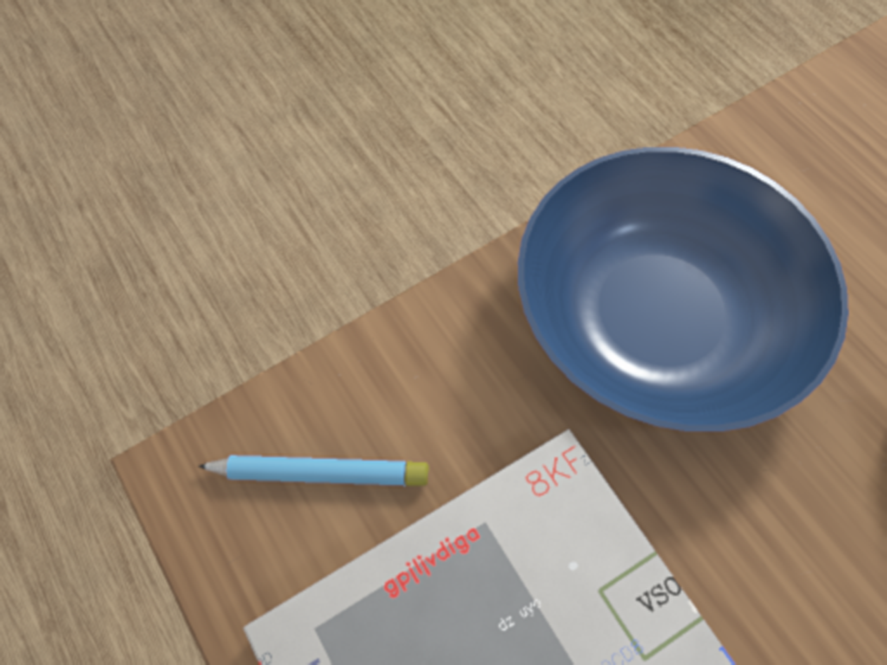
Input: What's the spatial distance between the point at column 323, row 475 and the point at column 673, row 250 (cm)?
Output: 22.0
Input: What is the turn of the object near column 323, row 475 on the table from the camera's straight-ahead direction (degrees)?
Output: 87
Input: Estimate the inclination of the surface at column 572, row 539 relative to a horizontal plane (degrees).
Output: 0
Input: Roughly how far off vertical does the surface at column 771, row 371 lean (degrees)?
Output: 46
